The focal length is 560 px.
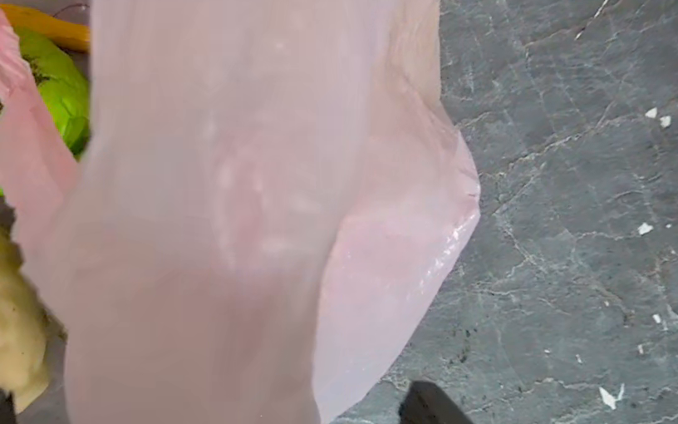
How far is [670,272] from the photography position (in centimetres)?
32.0

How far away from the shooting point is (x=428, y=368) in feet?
0.963

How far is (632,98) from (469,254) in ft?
0.371

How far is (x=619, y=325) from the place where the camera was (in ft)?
1.030

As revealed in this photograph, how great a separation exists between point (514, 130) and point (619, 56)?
6.6 cm

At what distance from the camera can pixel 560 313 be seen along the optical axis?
30.8 centimetres

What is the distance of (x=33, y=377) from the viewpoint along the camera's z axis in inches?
8.53

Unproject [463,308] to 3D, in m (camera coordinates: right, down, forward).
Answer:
(0.054, 0.039, 0.298)

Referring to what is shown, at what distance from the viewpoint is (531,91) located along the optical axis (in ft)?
1.007

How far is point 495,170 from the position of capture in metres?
0.302

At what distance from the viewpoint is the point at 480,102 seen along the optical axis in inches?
11.86

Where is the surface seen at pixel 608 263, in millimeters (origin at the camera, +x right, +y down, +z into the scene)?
(123, 19, 313)

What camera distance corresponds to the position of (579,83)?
12.29 inches

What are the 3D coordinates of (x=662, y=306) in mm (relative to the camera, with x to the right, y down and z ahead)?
(146, 37, 318)

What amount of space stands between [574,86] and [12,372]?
0.948ft

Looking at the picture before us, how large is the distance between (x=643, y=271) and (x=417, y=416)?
0.829 feet
